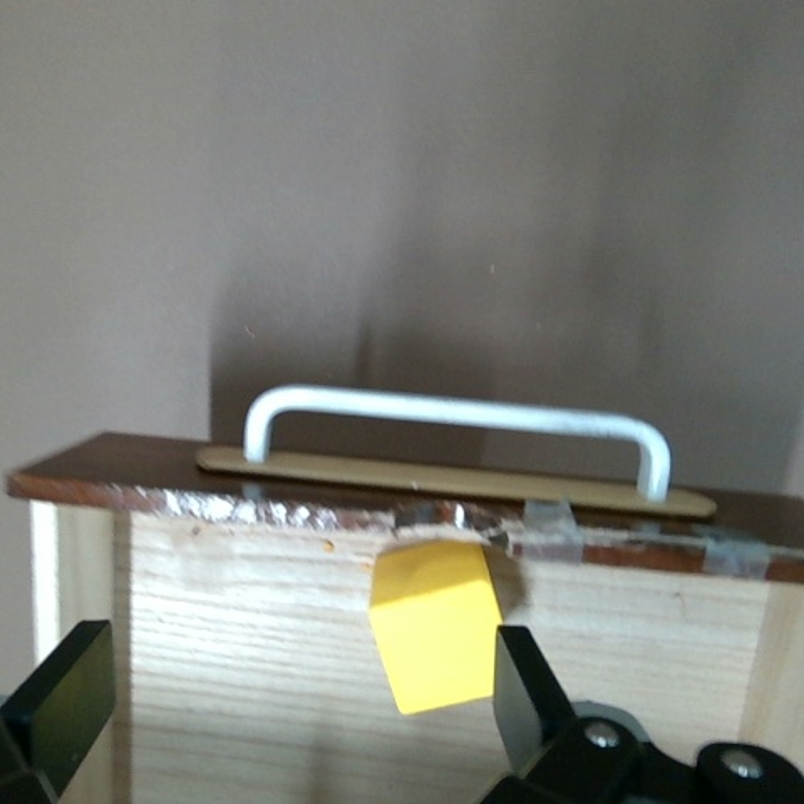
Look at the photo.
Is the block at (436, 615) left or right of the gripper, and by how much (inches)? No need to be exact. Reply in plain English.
Centering the tool tip on the block at (436, 615) calls for a sideways translation of 2 inches to the right.

